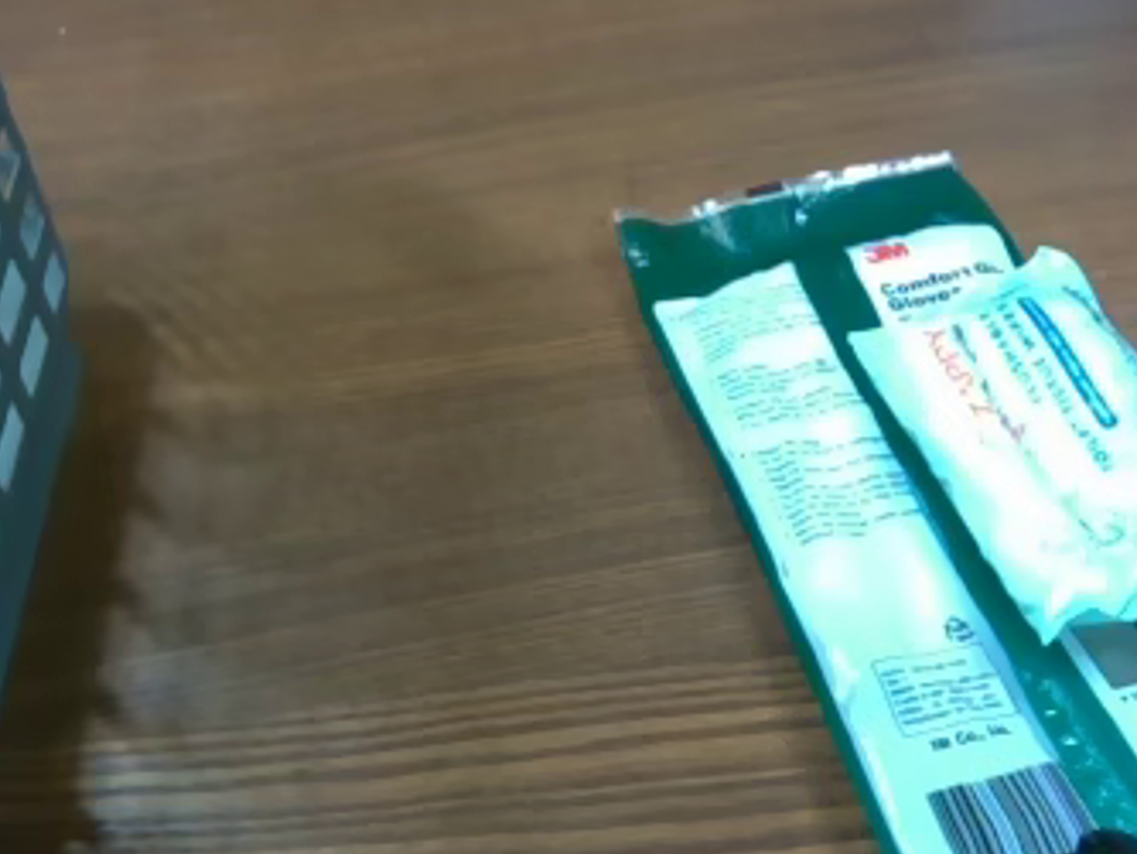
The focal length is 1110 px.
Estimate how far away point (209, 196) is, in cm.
46.5
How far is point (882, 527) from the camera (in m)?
0.327
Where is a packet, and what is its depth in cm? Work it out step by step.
Pixel: (1121, 527)
Endpoints: (958, 508), (1135, 352)
Apparent span = √((1135 − 958)² + (508 − 352)²) = 236 px
True span ≈ 6.7 cm
Distance from the camera = focal length × true span / apparent span = 1110 × 6.7 / 236 = 31.5 cm
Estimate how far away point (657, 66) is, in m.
0.496
